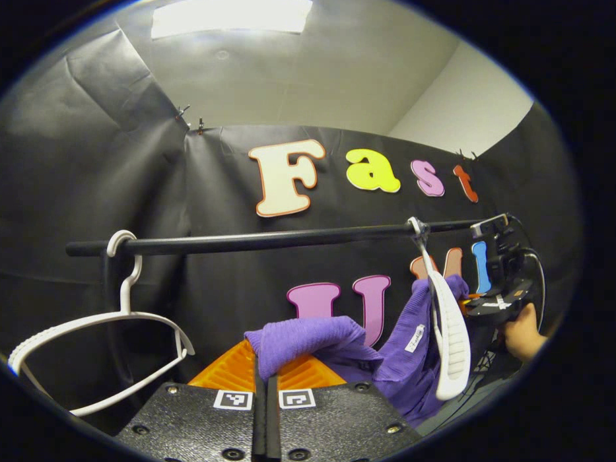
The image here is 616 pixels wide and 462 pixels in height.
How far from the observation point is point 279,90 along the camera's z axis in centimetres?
154.6

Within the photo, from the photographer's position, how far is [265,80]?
1.387 metres

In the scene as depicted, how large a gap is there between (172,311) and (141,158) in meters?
0.442

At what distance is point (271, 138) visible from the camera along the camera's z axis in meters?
0.795

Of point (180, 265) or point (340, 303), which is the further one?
point (340, 303)

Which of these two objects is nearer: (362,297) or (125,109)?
(125,109)

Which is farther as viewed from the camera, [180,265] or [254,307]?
[254,307]

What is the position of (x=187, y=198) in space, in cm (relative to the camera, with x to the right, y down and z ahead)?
(-36.4, -11.8, 56.5)

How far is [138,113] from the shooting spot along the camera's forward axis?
341mm

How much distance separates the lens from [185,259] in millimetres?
469

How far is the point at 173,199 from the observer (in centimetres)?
49.5

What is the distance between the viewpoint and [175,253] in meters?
0.162

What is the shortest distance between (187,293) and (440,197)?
1.068 meters

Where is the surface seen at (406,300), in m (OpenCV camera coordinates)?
(0.333, 0.248, 0.605)

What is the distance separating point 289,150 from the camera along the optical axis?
0.741 meters

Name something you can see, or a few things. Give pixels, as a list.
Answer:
- white hanger (451, 337)
- purple sweater (306, 337)

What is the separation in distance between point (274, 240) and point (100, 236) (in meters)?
0.307

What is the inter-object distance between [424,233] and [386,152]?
0.767 m
